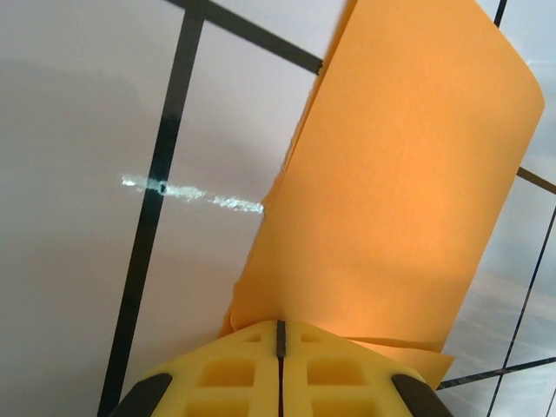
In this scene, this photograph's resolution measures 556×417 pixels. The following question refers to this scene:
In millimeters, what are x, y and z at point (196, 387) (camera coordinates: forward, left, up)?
(60, 14, -31)

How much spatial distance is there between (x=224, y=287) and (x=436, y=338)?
102 millimetres

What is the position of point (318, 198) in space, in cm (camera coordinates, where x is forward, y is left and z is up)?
(9.2, -1.1, 0.3)

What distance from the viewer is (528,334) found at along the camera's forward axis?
0.192 metres

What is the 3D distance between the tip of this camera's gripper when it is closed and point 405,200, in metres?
0.057

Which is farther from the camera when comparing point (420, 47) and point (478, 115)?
point (478, 115)

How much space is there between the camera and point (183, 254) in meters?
0.075

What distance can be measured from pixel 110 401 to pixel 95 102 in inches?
2.45

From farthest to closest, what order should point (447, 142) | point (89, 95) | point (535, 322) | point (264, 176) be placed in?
point (535, 322) > point (447, 142) > point (264, 176) > point (89, 95)

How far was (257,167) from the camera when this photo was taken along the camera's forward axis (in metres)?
0.081

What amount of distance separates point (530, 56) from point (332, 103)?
0.331ft

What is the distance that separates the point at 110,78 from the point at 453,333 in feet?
0.509

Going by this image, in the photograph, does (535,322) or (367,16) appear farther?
(535,322)

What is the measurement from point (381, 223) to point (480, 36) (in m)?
0.071

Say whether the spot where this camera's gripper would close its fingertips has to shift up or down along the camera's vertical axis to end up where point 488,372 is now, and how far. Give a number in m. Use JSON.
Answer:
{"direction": "down", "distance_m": 0.049}

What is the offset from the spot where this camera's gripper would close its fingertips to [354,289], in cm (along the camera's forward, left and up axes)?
(1.3, -2.3, 1.0)

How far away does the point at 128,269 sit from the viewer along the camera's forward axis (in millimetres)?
70

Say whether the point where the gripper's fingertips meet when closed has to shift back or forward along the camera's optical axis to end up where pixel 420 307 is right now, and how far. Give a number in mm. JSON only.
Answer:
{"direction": "forward", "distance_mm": 34}

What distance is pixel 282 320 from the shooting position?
0.310 feet

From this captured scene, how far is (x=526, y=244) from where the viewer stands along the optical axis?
6.57 inches

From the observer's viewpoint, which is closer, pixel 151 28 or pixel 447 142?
pixel 151 28

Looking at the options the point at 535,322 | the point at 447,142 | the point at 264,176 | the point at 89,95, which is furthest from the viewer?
the point at 535,322

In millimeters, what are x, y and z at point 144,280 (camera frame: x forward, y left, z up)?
(72, 28, -15)

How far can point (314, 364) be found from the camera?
0.231 ft

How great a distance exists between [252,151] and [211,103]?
14 millimetres

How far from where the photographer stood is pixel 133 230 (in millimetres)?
69

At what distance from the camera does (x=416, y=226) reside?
0.381 feet
